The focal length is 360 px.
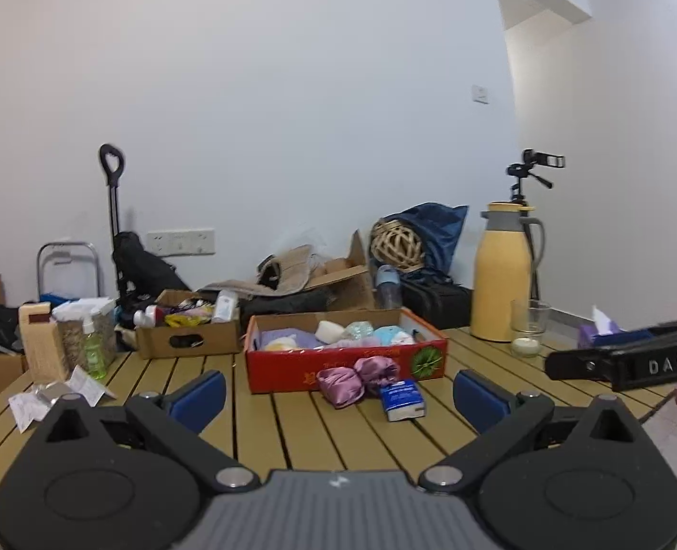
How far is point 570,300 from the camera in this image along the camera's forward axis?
223.7 centimetres

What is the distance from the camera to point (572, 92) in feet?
6.64

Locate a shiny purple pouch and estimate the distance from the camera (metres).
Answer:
[354, 383], 0.495 metres

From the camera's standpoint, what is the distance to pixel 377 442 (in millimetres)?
402

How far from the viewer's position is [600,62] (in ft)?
5.63

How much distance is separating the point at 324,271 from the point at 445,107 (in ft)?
3.01

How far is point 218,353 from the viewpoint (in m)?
0.69

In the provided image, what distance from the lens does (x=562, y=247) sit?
2290mm

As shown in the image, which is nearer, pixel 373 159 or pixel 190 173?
pixel 190 173

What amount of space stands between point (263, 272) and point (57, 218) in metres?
0.88

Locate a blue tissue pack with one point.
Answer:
(402, 399)

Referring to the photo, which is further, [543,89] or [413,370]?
[543,89]

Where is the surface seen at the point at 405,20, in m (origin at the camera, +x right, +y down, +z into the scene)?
(0.304, -1.169, 1.312)

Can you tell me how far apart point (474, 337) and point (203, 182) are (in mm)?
1028

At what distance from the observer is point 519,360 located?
635mm

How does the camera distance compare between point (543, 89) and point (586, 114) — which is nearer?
point (586, 114)

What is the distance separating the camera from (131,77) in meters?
1.05

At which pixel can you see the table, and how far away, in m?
(295,435), 0.417 m

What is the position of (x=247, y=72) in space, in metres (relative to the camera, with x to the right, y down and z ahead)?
(-0.347, -0.779, 1.183)

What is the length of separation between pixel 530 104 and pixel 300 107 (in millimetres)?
2268

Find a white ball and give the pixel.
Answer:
[331, 331]
